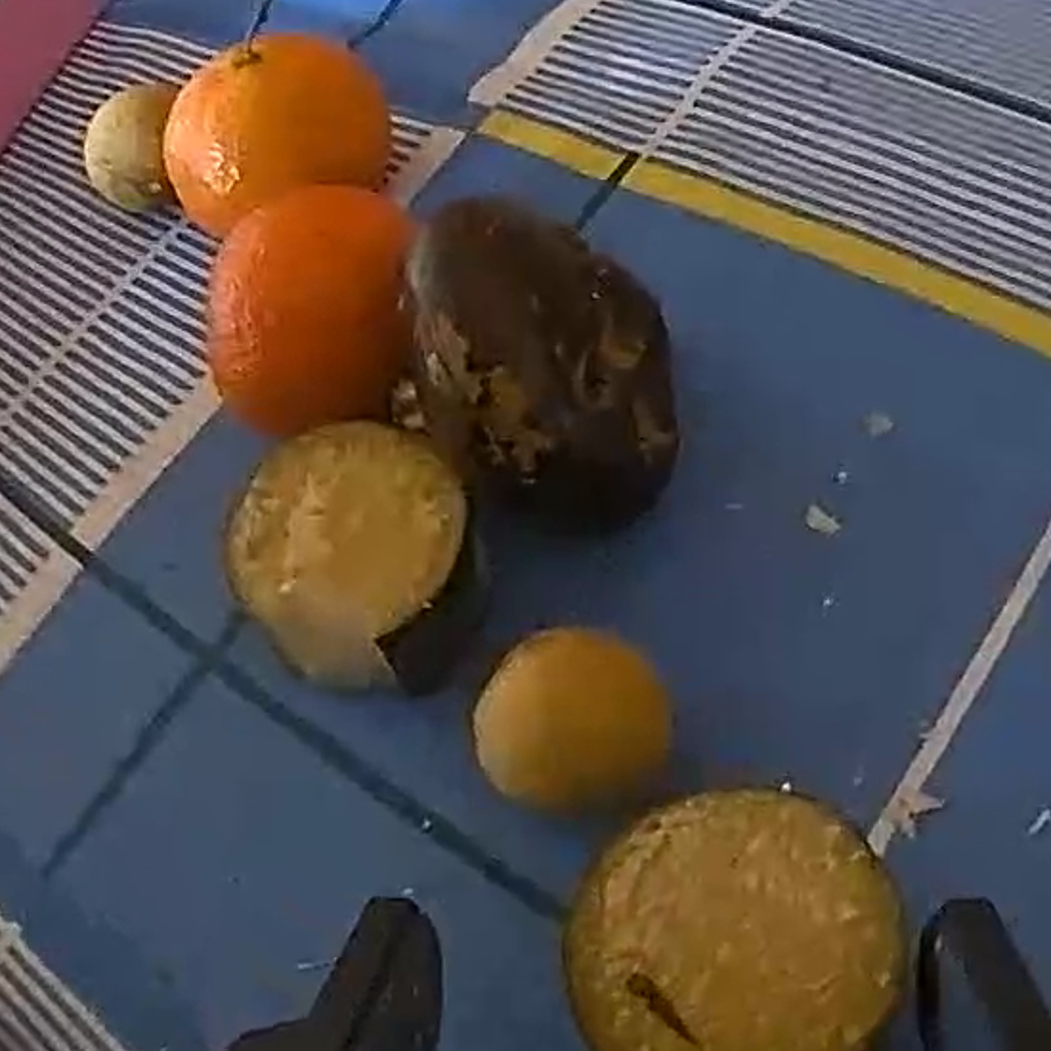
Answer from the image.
<question>Work out how far the small tan fruit at 123,142 is from the small round yellow fruit at 568,729. Report lengths in centimetres. Answer in JSON.</question>
<answer>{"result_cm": 15.2}</answer>
<question>Estimate the small round yellow fruit at 568,729's real width, not how big it looks in the image. Report lengths in centimetres. Answer in JSON.</question>
<answer>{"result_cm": 2.3}</answer>
<question>ok so the small tan fruit at 123,142 and the large dark brown fruit at 547,402, which one is further away from the camera in this shot
Answer in JSON.</question>
<answer>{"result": "small tan fruit"}</answer>
